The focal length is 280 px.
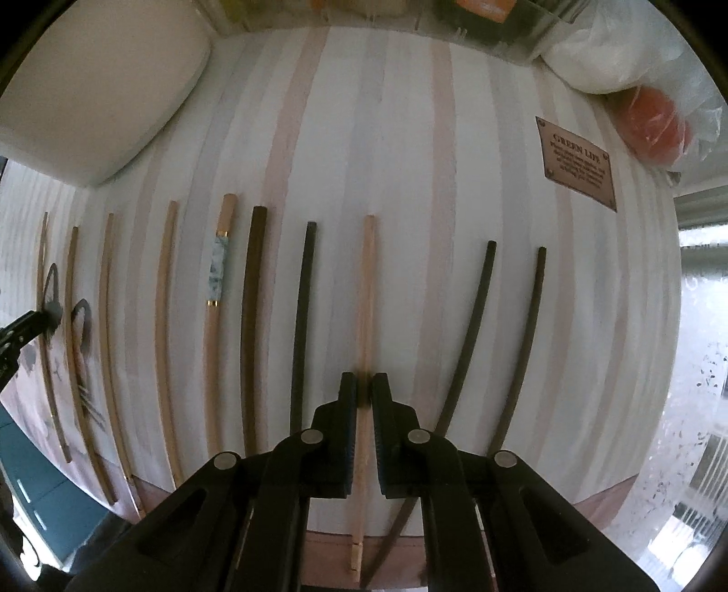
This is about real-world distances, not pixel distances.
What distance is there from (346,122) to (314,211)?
0.055 meters

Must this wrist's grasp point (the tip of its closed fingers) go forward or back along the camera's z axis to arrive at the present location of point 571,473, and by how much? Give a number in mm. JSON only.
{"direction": "forward", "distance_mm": 20}

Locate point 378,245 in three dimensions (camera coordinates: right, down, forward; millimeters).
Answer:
(7, -31, 133)

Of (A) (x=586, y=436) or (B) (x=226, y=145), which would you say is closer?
(B) (x=226, y=145)

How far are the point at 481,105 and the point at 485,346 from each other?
0.147 metres

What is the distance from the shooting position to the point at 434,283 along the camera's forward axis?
5.34 inches

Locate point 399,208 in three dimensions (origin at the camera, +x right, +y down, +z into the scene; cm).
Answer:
(1.8, -5.0, 13.2)

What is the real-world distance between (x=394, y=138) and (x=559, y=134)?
0.126 meters

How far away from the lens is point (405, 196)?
0.132 m

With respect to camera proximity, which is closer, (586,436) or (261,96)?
(261,96)

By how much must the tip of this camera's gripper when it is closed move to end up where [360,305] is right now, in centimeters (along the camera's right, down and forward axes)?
(-0.3, -3.8, 0.1)

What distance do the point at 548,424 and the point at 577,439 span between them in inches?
1.69

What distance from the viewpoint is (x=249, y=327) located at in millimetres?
129

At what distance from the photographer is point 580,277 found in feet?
0.457

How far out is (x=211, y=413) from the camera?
134 mm

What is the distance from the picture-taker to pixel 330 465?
69 mm

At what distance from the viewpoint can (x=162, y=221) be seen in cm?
12.5

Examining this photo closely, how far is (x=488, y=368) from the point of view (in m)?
0.140

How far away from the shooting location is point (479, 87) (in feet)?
0.419

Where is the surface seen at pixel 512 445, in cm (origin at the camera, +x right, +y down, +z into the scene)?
(9.3, 8.5, 14.4)

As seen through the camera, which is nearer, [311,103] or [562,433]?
[311,103]

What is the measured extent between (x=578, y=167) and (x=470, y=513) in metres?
0.211

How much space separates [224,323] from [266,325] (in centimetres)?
2.4

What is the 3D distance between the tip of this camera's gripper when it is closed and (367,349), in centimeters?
1.8

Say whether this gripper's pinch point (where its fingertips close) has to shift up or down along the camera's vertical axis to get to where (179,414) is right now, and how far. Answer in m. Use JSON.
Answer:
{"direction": "down", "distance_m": 0.026}
